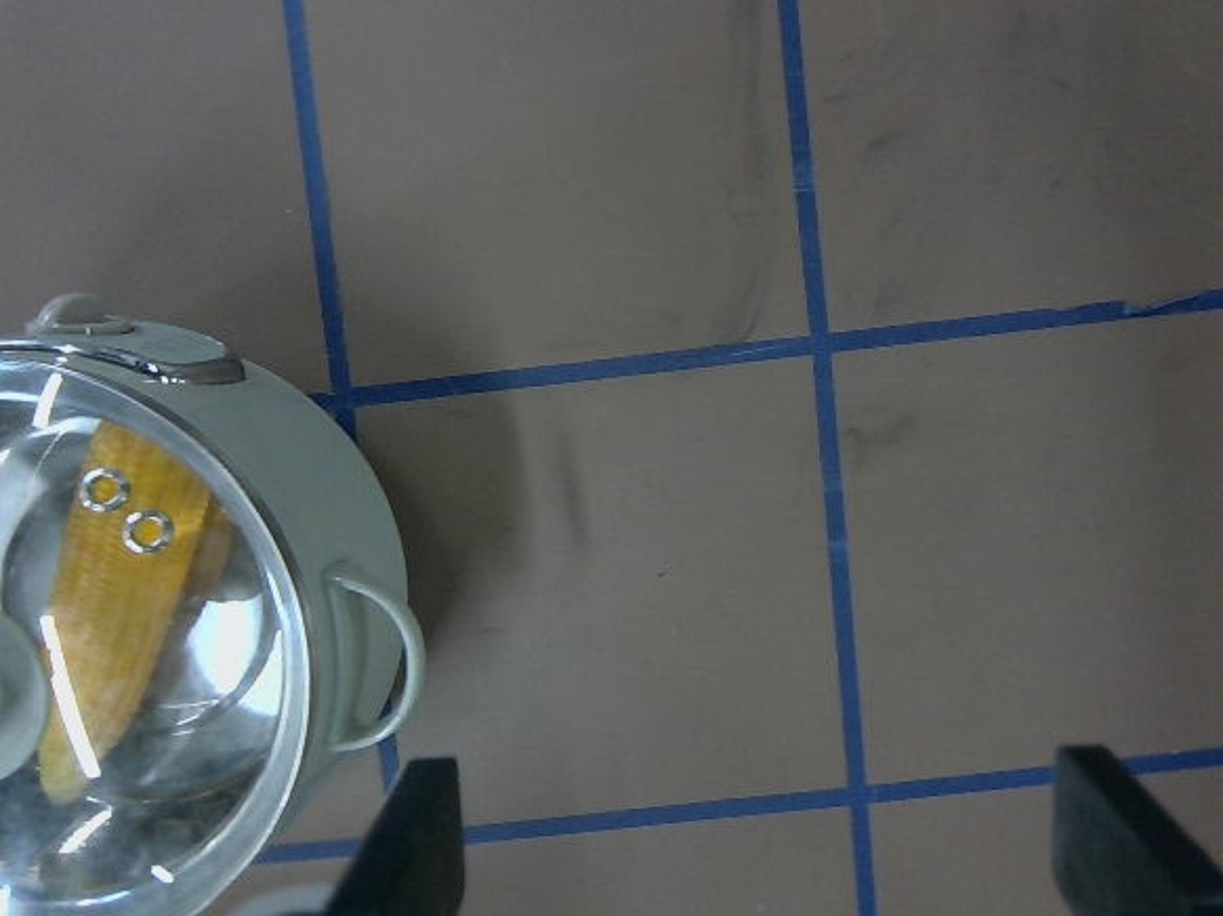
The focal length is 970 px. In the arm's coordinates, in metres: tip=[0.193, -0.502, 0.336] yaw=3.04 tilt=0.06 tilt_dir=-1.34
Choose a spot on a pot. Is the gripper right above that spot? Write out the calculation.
Pot: pixel (335, 515)
Spot straight below the gripper: (716, 500)
Error right in the image ≈ -0.163 m
Error up in the image ≈ 0.007 m
Image right, in the arm's axes = (cos(yaw), sin(yaw)) = (cos(3.04), sin(3.04)) = (-0.995, 0.101)
Image up, in the arm's axes = (-sin(yaw), cos(yaw)) = (-0.101, -0.995)
Move = error right × image right + error up × image up = -0.163 × (-0.995, 0.101) + 0.007 × (-0.101, -0.995) = (0.161, -0.023) m
Goal = tip + move = (0.193, -0.502) + (0.161, -0.023) = (0.354, -0.525) m
Distance to move = √(0.161² + (-0.023)²) = 0.163 m
Lined up (within 0.02 m)? 0.163 ≥ 0.02, so no
